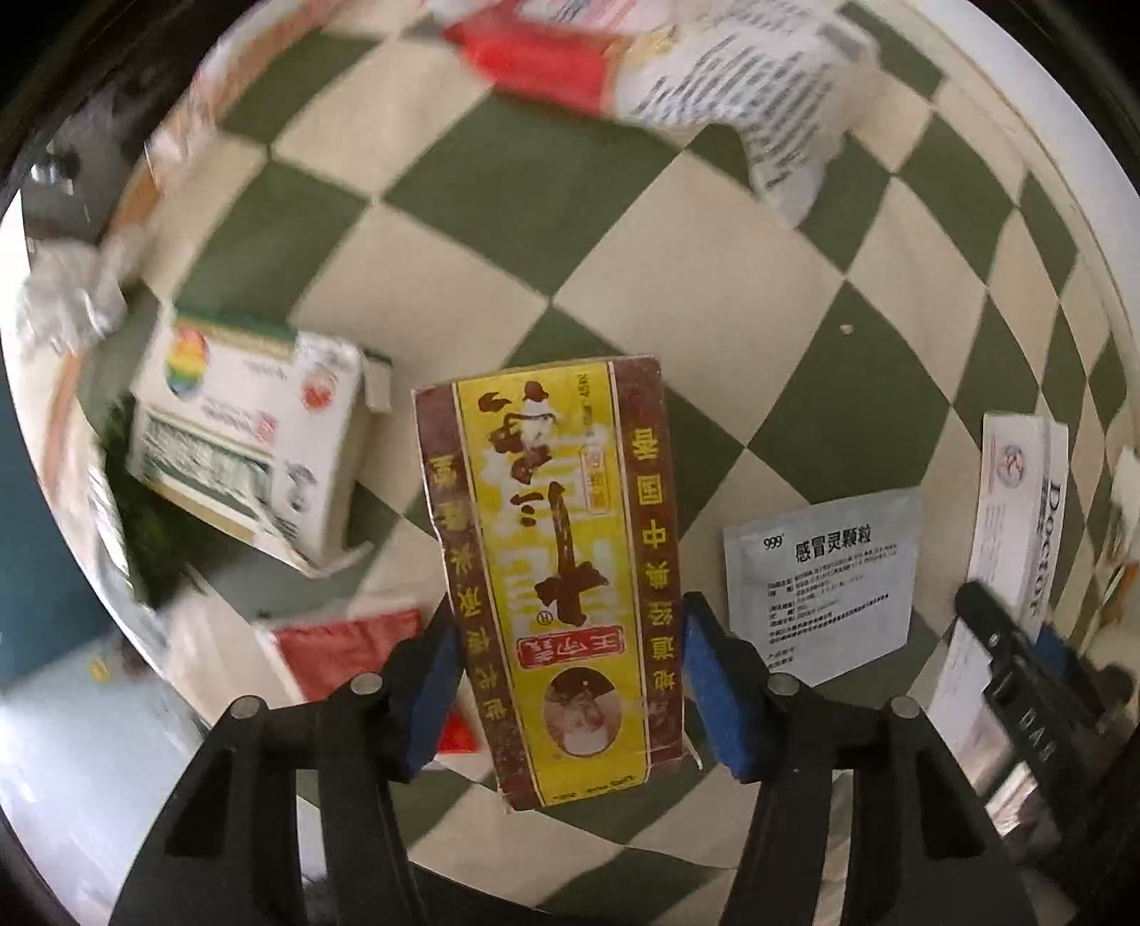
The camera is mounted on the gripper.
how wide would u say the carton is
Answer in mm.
62
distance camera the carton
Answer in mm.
110
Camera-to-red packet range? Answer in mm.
156
